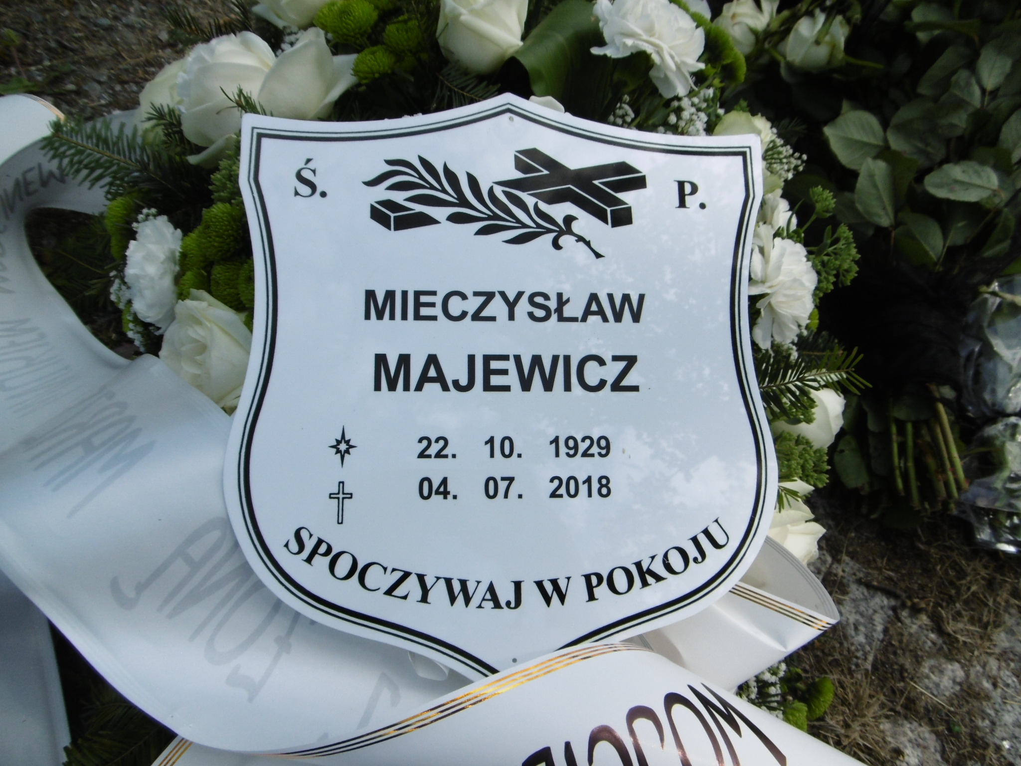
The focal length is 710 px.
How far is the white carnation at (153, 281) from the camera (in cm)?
40.0
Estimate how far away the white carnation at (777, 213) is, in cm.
41.0
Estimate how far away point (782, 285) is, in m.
0.372
